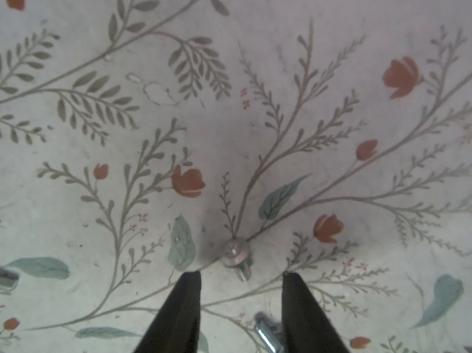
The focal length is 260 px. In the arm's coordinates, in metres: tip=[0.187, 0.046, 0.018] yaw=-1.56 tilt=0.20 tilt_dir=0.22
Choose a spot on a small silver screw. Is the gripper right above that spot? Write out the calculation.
Small silver screw: pixel (236, 259)
Spot straight below the gripper: (242, 265)
Offset right in the picture ≈ -0.003 m
Offset up in the picture ≈ 0.003 m
Picture right, in the arm's axes = (cos(yaw), sin(yaw)) = (cos(-1.56), sin(-1.56)) = (0.011, -1.000)
Picture up, in the arm's axes = (-sin(yaw), cos(yaw)) = (1.000, 0.011)
Move = offset right · picture right + offset up · picture up = -0.003 · (0.011, -1.000) + 0.003 · (1.000, 0.011) = (0.003, 0.003) m
Target = tip + move = (0.187, 0.046) + (0.003, 0.003) = (0.190, 0.049) m
Distance to move = √(0.003² + 0.003²) = 0.004 m
Lined up (within 0.02 m)? 0.004 < 0.02, so yes
